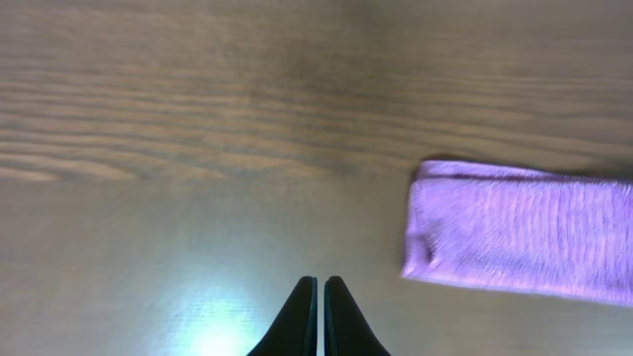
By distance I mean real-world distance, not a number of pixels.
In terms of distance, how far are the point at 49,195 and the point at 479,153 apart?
361 mm

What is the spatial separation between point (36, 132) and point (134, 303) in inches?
6.18

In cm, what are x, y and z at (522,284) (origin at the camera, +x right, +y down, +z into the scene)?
(17.9, 9.3, 28.0)

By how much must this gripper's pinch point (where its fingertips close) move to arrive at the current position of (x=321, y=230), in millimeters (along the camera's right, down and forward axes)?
(3, 10, 175)

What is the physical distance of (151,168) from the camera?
260 millimetres

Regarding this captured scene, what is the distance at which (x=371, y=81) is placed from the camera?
28.2 cm

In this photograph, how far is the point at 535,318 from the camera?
0.931ft

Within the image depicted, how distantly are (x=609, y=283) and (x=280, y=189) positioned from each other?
12.28 inches

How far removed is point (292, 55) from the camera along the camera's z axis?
10.90 inches

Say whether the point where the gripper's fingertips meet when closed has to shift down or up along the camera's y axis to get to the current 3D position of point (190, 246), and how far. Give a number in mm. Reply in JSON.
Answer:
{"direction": "down", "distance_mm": 22}

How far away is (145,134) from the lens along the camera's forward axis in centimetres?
26.1

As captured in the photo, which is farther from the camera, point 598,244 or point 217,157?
point 598,244

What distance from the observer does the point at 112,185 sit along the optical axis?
0.256 meters

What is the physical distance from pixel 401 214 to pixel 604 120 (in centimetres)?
22.0

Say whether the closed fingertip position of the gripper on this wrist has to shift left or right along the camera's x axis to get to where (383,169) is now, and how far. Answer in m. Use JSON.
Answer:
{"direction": "right", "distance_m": 0.057}

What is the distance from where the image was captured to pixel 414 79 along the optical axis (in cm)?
28.6

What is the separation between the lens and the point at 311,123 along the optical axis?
0.902ft

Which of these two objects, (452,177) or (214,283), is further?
(452,177)

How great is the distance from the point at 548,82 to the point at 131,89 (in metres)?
0.373

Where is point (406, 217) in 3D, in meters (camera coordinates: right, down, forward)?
(0.075, 0.033, 0.278)

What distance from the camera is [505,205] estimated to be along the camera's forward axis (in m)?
0.283

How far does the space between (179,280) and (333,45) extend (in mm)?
235

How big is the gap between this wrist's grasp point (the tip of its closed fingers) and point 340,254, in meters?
0.179

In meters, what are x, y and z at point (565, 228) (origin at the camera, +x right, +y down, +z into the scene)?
(0.223, 0.046, 0.288)
